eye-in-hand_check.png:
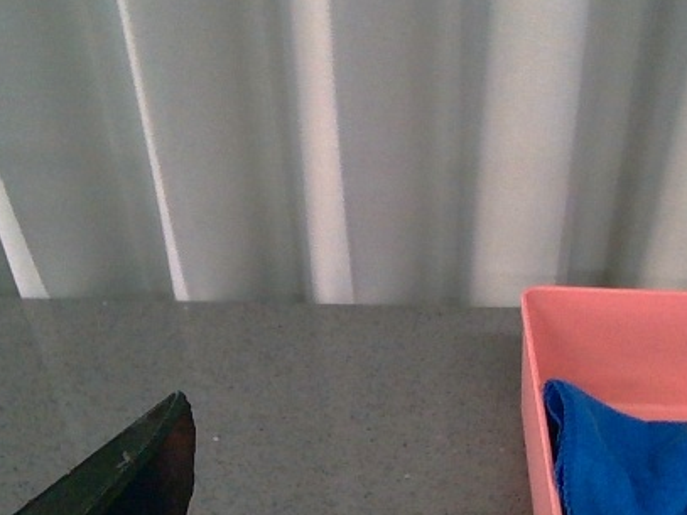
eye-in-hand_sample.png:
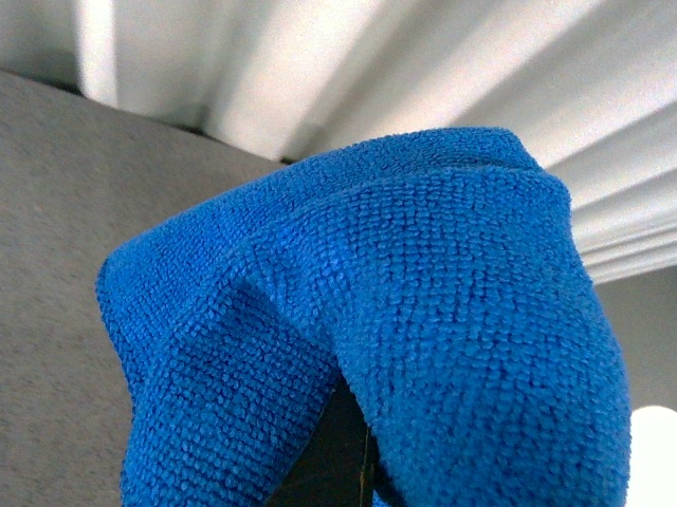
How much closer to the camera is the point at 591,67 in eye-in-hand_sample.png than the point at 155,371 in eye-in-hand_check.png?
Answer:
16.6 centimetres
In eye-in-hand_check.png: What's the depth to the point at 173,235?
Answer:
~65.4 centimetres
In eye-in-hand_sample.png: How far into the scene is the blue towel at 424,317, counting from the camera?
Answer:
~6.9 centimetres
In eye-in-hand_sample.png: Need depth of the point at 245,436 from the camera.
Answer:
~8.0 centimetres
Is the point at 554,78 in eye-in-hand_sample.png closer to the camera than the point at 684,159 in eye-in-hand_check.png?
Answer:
yes
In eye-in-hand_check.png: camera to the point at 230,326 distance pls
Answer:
~65.8 centimetres
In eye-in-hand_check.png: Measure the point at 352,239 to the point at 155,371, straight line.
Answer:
~21.0 centimetres
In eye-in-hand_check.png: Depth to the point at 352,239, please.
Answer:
~63.8 centimetres
